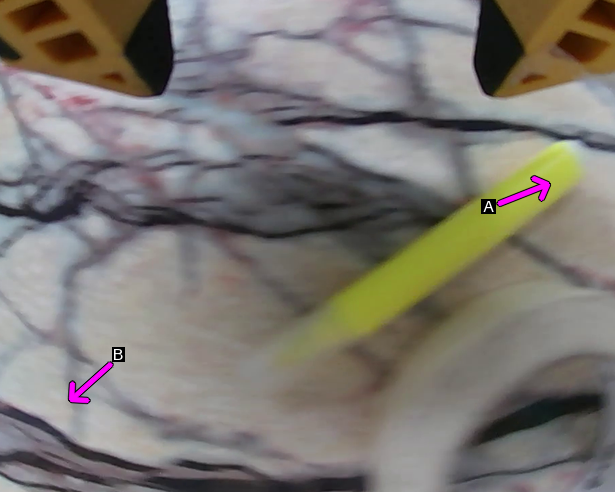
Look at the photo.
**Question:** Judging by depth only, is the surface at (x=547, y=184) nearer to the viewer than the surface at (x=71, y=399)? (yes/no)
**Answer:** yes

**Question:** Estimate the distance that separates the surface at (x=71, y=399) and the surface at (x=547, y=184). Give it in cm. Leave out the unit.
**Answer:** 18.5

